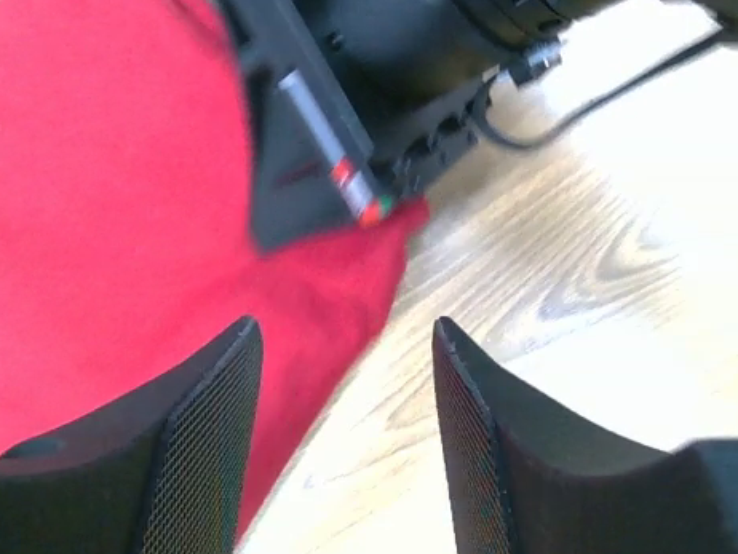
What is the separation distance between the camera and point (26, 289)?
28.5 centimetres

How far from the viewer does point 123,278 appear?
0.276m

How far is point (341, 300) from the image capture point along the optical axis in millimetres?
264

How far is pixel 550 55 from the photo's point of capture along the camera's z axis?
0.582 feet

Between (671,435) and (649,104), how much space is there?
14.0cm

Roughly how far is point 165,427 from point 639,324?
0.229 meters

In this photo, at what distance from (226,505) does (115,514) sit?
5.1cm

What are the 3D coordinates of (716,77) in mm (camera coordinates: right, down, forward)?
(148, -85, 261)

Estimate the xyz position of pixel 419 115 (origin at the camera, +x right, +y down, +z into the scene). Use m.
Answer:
(0.015, -0.049, 0.188)

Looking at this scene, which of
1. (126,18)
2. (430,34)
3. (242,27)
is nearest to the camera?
(430,34)

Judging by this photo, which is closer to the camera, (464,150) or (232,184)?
(464,150)

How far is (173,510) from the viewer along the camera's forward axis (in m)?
0.085

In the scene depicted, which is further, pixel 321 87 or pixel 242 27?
pixel 242 27

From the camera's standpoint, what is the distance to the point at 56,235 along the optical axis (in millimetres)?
278

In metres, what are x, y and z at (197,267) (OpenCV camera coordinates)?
(-0.074, -0.004, 0.270)

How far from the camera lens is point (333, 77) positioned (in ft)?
0.555

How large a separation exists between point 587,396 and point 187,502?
0.695 ft

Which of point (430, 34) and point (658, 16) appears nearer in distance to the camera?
point (430, 34)

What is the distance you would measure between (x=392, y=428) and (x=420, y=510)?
3.7 centimetres

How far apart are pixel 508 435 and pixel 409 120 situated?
0.125 metres

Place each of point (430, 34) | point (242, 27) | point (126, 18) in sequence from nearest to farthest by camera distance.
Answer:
point (430, 34) → point (242, 27) → point (126, 18)

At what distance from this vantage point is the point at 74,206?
0.273 m

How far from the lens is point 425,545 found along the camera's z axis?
0.271m
